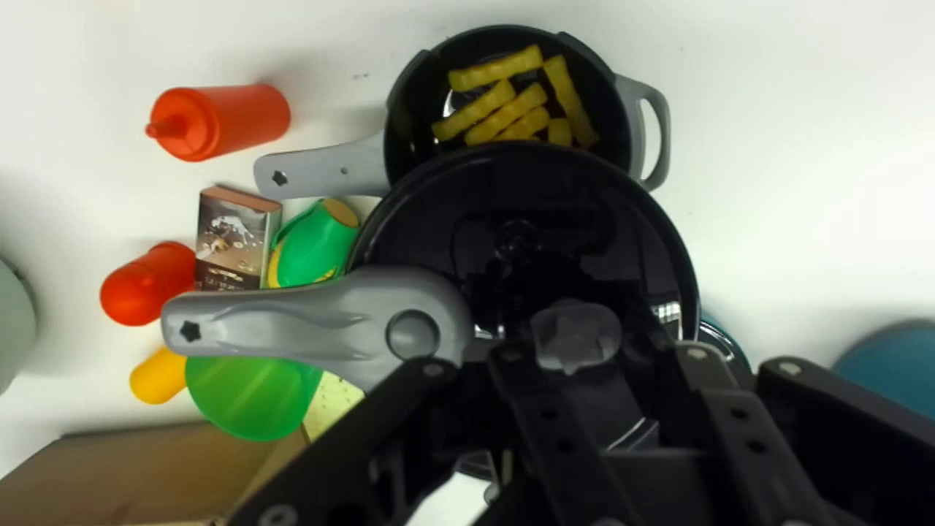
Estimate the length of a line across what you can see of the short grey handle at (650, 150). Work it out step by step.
True span: about 4.7 cm
Opposite edges: (640, 82), (656, 187)
Apparent span = sqrt((656 - 640)^2 + (187 - 82)^2) = 106 px
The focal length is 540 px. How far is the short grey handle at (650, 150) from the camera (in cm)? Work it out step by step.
Depth = focal length * true span / apparent span = 540 * 4.7 / 106 = 23.9 cm
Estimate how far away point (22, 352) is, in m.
0.39
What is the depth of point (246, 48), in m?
0.33
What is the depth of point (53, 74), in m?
0.35
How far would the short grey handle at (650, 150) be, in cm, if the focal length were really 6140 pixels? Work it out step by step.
Depth = focal length * true span / apparent span = 6140 * 4.7 / 106 = 272.2 cm
